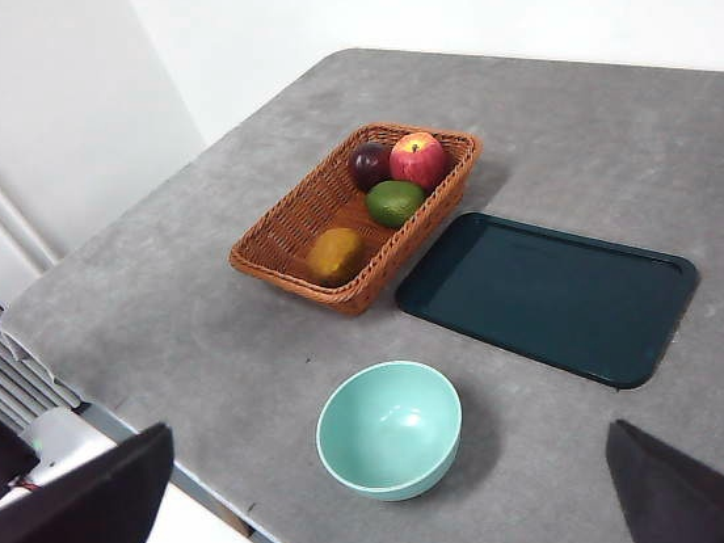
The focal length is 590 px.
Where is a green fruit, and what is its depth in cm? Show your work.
Pixel: (392, 201)
Endpoints: (374, 219), (411, 182)
Span in pixels = sqrt((411 - 374)^2 + (219 - 182)^2) = 52 px
Physical span ≈ 6.1 cm
Depth = focal length * physical span / span in pixels = 590 * 6.1 / 52 = 69.2 cm
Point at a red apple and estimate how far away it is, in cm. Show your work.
Pixel: (419, 156)
Endpoints: (392, 149), (445, 168)
Span in pixels = sqrt((445 - 392)^2 + (168 - 149)^2) = 56 px
Physical span ≈ 6.8 cm
Depth = focal length * physical span / span in pixels = 590 * 6.8 / 56 = 71.6 cm
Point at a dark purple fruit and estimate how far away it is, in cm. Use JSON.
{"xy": [369, 165], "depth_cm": 72.5}
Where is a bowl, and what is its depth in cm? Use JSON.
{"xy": [388, 424], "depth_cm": 52.3}
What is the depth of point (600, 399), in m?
0.50
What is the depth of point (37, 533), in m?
0.08
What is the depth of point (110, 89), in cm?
151.0
